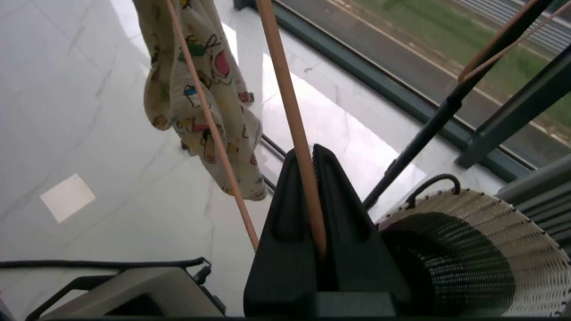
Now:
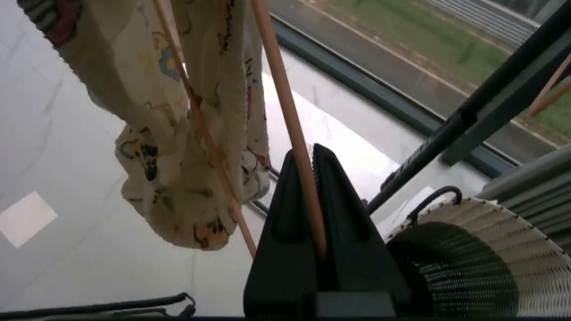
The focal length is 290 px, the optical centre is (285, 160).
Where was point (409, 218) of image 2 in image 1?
[407, 201]
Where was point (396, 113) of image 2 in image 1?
[415, 115]
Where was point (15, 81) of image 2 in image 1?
[74, 69]
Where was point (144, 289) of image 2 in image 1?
[169, 255]
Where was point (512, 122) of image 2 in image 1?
[532, 124]
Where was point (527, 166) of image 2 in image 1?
[541, 170]
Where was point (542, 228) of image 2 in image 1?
[554, 234]
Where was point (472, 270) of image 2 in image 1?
[474, 264]
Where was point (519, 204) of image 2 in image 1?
[532, 208]
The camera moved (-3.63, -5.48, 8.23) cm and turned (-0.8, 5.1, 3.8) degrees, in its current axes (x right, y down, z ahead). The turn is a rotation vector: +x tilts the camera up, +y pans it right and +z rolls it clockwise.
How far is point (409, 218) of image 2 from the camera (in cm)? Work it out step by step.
Same point in image 1: (407, 201)
Lens distortion: small
Corrected for the turn = (407, 201) rotated by (0.8, -5.1, -3.8) degrees = (380, 189)
Shift in x = 380 - 409 = -29 px
Pixels from centre = 380 - 285 = 95 px
Depth = (focal length * move right - pixels from centre * move ahead) / shift = (290 * (-3.63) - 95 * 8.23) / (-29) = (-1052.7 - 781.85) / (-29) = -1834.55 / (-29) = 63.3 cm
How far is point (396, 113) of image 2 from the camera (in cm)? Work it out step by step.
Same point in image 1: (415, 115)
Lens distortion: small
Corrected for the turn = (415, 115) rotated by (0.8, -5.1, -3.8) degrees = (382, 105)
Shift in x = 382 - 396 = -14 px
Pixels from centre = 382 - 285 = 97 px
Depth = (focal length * move right - pixels from centre * move ahead) / shift = (290 * (-3.63) - 97 * 8.23) / (-14) = (-1052.7 - 798.31) / (-14) = -1851.01 / (-14) = 132.2 cm
